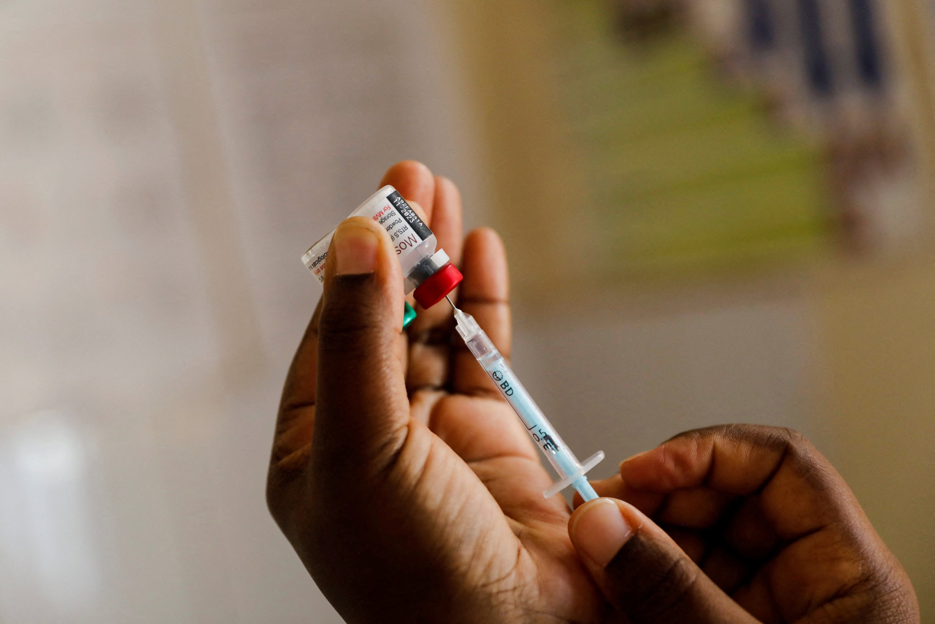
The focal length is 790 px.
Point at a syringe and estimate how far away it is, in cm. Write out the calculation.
Location: (527, 411)
Edges: (445, 297), (591, 499)
Span in the image = √((591 - 445)² + (499 - 297)²) = 249 px
Actual span ≈ 6.6 cm
Depth = focal length · actual span / span in the image = 790 · 6.6 / 249 = 20.9 cm
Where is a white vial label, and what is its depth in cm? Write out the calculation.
Location: (384, 216)
Edges: (302, 259), (415, 212)
Span in the image = √((415 - 302)² + (259 - 212)²) = 122 px
Actual span ≈ 3.0 cm
Depth = focal length · actual span / span in the image = 790 · 3.0 / 122 = 19.4 cm
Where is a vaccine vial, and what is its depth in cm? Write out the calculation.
Location: (407, 245)
Edges: (332, 230), (461, 277)
Span in the image = √((461 - 332)² + (277 - 230)²) = 137 px
Actual span ≈ 3.4 cm
Depth = focal length · actual span / span in the image = 790 · 3.4 / 137 = 19.6 cm
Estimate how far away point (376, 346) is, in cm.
17.1
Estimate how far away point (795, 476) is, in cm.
20.7
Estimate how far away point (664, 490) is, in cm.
22.0
